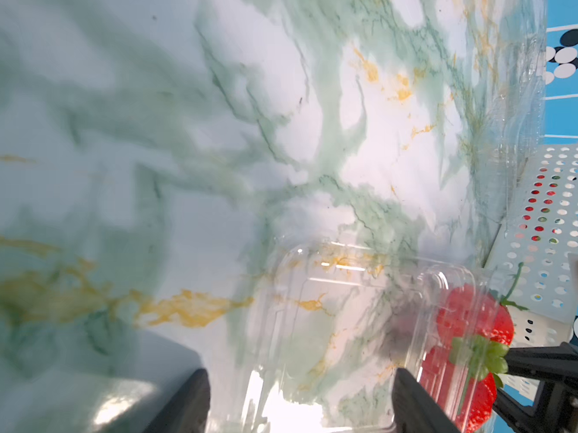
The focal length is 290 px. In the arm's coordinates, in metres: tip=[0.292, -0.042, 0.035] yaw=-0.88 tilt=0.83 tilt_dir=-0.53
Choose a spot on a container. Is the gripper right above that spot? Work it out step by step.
Container: at (345, 315)
Spot straight below the gripper: (251, 351)
Error right in the picture ≈ 0.060 m
Error up in the picture ≈ -0.009 m, after correcting for the viewing angle (in raw pixels, the point is above the landing spot)
Picture right, in the arm's axes = (cos(yaw), sin(yaw)) = (cos(-0.88), sin(-0.88)) = (0.637, -0.771)
Picture up, in the arm's axes = (-sin(yaw), cos(yaw)) = (0.771, 0.637)
Move = error right · picture right + error up · picture up = 0.060 · (0.637, -0.771) + (-0.009) · (0.771, 0.637) = (0.031, -0.052) m
Goal = tip + move = (0.292, -0.042) + (0.031, -0.052) = (0.323, -0.094) m
Distance to move = √(0.031² + (-0.052)²) = 0.061 m
Lined up (within 0.02 m)? 0.061 ≥ 0.02, so no
